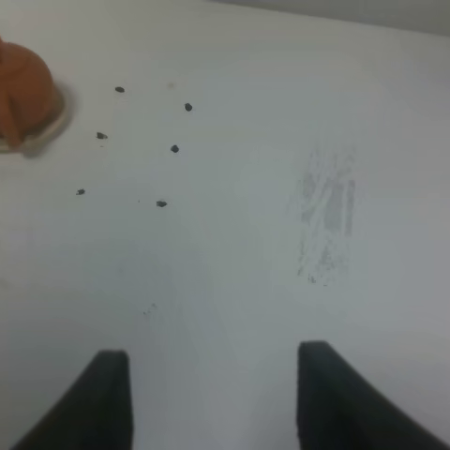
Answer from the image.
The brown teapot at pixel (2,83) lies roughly 0.42 meters from the fingertips.
